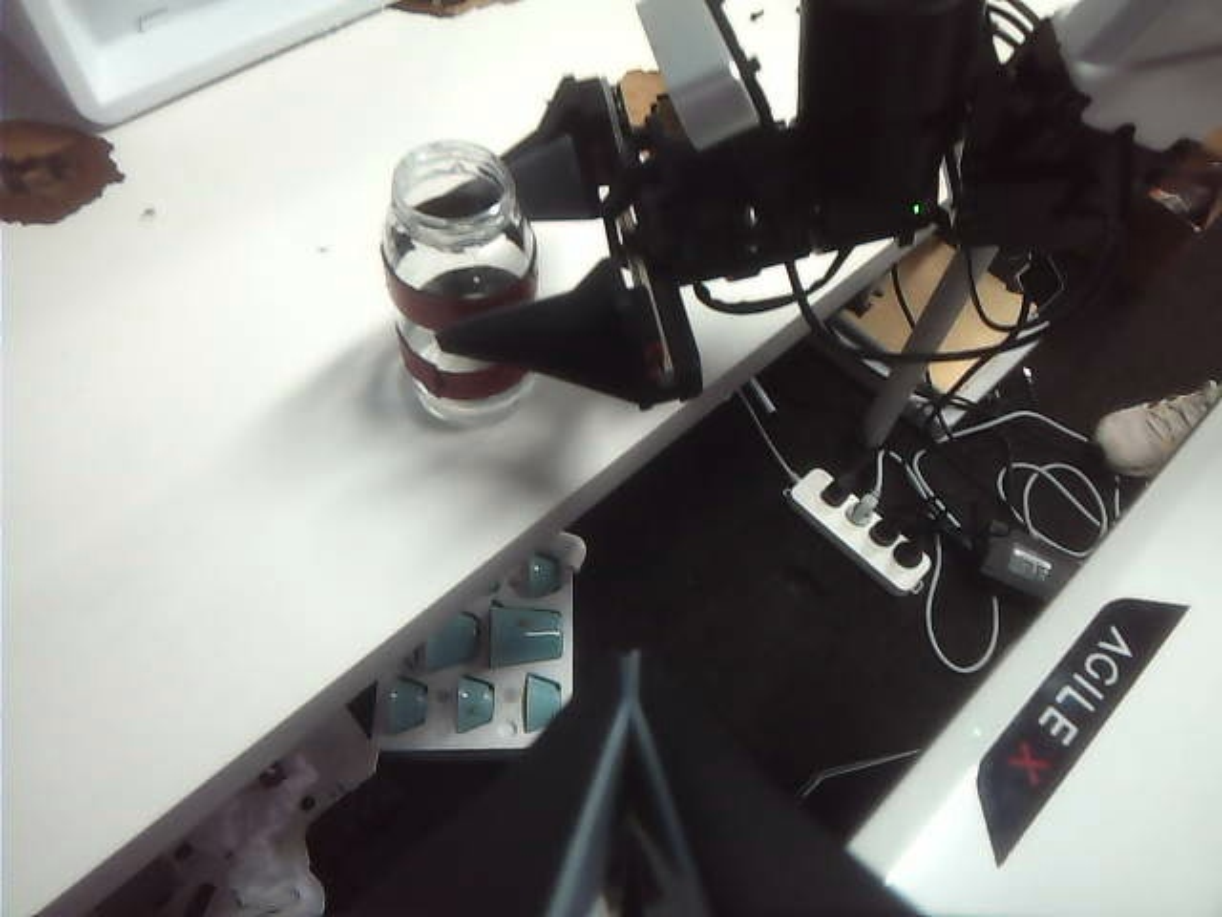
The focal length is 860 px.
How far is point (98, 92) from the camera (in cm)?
50.5
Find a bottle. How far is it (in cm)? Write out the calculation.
Pixel: (455, 237)
Edge pixels: (388, 283), (535, 283)
Span in pixels = 535 - 388 = 147 px
Physical span ≈ 5.9 cm
Distance from the camera = focal length × physical span / span in pixels = 860 × 5.9 / 147 = 34.5 cm
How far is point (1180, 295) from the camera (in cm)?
147.8
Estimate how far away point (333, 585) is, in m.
0.384
